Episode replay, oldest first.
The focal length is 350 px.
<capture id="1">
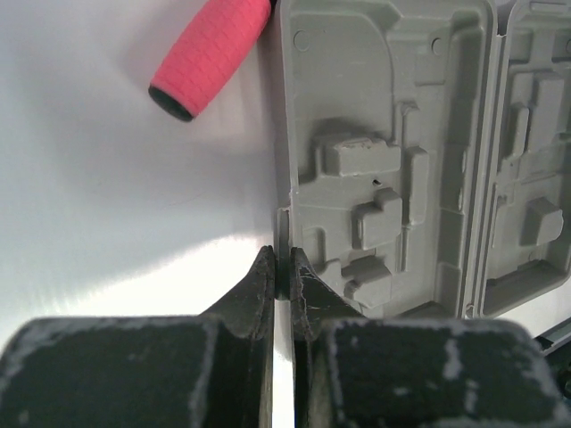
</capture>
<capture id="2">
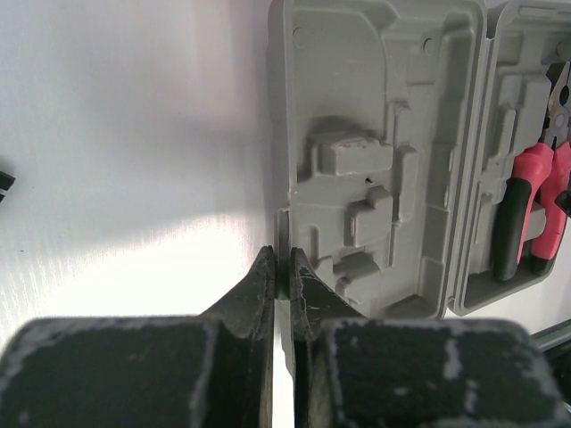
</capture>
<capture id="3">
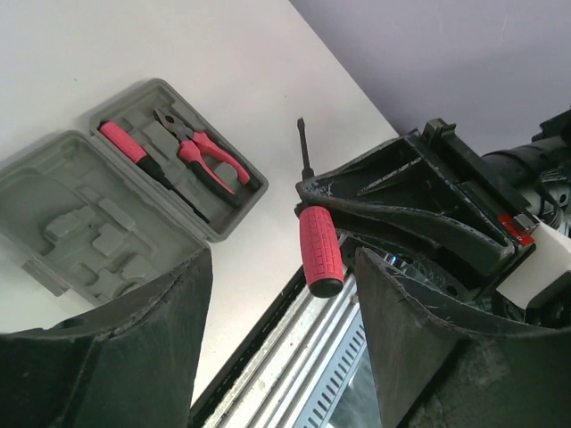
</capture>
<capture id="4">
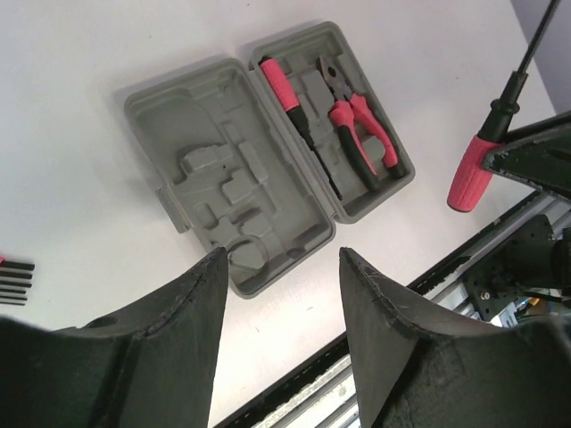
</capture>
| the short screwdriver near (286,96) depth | 345 millimeters. |
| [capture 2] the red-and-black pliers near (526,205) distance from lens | 248 millimeters. |
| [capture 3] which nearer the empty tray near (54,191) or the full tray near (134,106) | The empty tray. |
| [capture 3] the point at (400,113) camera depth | 767 millimeters. |
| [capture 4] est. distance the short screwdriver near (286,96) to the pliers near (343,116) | 67 millimeters. |
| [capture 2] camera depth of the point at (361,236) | 184 millimeters. |
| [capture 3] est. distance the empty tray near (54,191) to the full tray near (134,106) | 141 millimeters. |
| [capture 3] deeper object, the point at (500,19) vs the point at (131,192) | The point at (500,19). |
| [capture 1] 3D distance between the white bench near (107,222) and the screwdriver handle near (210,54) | 77 millimeters. |
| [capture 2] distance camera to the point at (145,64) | 137 millimeters. |
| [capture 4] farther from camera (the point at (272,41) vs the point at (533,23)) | The point at (533,23). |
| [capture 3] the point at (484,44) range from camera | 609 millimeters. |
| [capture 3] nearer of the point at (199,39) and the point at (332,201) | The point at (332,201). |
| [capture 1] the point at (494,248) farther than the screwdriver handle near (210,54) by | 136 millimeters. |
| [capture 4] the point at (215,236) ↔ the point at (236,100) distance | 138 millimeters. |
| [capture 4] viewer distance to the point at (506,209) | 499 millimeters. |
